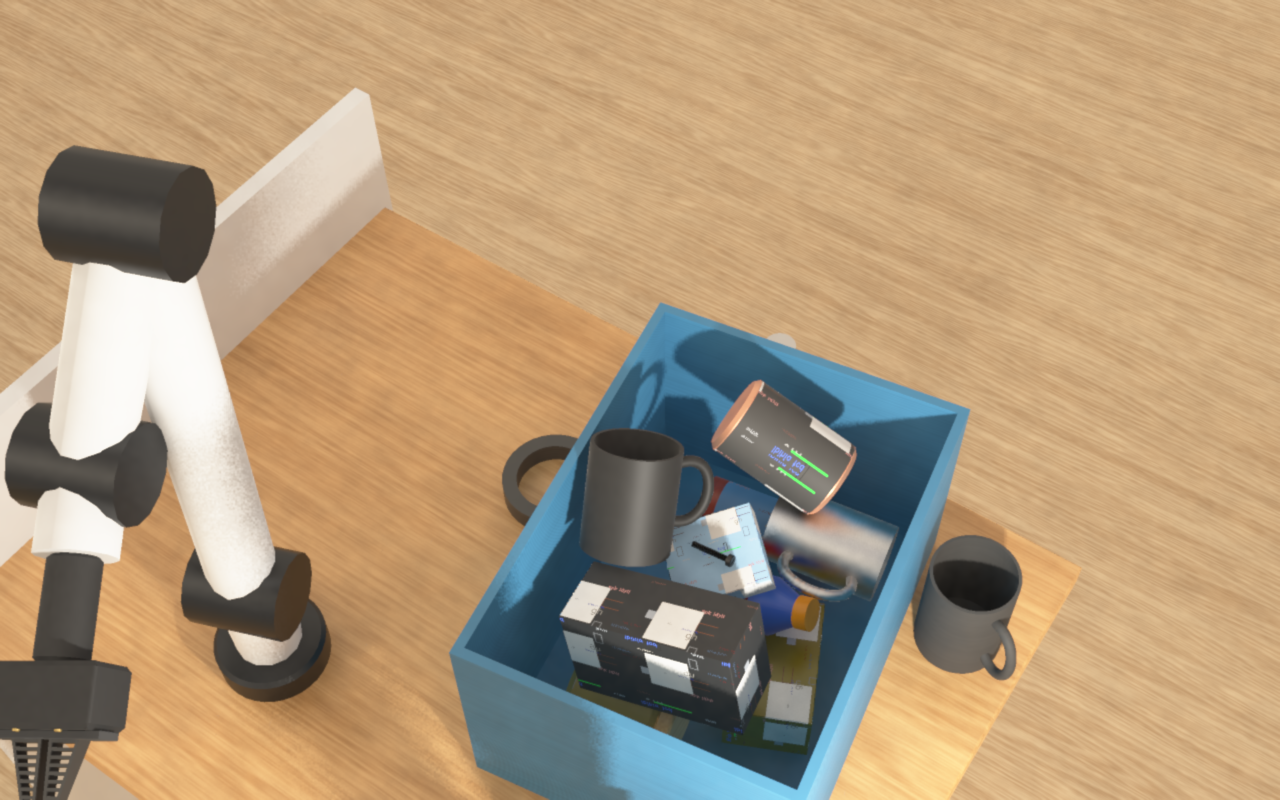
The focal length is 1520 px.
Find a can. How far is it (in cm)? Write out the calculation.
Pixel: (784, 447)
Edge pixels: (730, 410), (839, 486)
Span in pixels = sqrt((839 - 730)^2 + (486 - 410)^2) = 133 px
Real span: about 11.5 cm
Distance from the camera = focal length * real span / span in pixels = 1520 * 11.5 / 133 = 131.4 cm
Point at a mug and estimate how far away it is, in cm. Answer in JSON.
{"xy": [829, 549], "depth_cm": 135.8}
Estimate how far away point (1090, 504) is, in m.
2.61
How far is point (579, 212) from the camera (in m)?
3.05
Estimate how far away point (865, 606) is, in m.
1.47
